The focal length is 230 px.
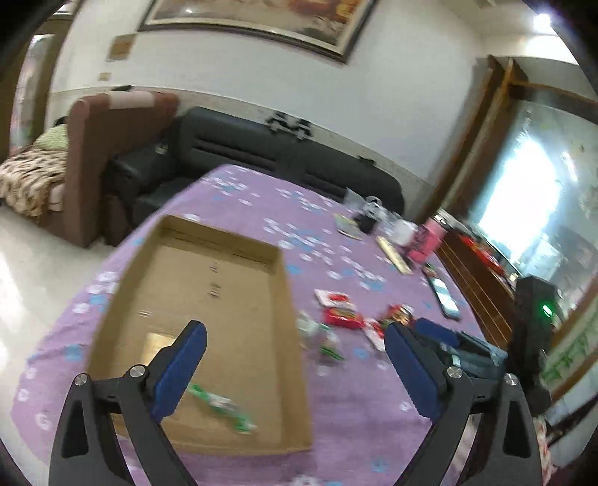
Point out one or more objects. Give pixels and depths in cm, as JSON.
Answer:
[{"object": "green-wrapped candy", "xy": [224, 405], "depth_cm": 16.7}, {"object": "purple worktop", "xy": [355, 403], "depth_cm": 23.7}, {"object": "yellow biscuit pack", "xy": [161, 340], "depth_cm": 19.4}, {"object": "cardboard tray", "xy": [295, 336], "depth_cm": 25.4}]

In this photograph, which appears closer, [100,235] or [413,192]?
[100,235]

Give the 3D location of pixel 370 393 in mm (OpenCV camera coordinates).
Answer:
(99, 180, 255)

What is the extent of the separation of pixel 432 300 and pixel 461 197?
1289 millimetres

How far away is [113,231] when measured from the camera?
1.086m

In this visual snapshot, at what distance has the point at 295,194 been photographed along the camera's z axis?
28.31 inches

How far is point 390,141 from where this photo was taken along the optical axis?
63.17 inches

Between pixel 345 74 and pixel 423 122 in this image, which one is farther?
pixel 423 122

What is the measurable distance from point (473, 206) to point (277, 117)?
1599mm

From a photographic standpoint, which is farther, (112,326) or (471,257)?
(471,257)

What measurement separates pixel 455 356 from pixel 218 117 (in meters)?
1.729

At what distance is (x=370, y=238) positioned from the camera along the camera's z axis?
2.233 feet

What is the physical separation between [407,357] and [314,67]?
189.6 cm

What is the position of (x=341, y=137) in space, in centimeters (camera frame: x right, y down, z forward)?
(35.8, -94.8, 159.8)

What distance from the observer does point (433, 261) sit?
733mm

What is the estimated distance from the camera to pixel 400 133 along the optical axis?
5.114 ft

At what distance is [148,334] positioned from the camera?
200 millimetres

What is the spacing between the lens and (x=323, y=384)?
248 mm
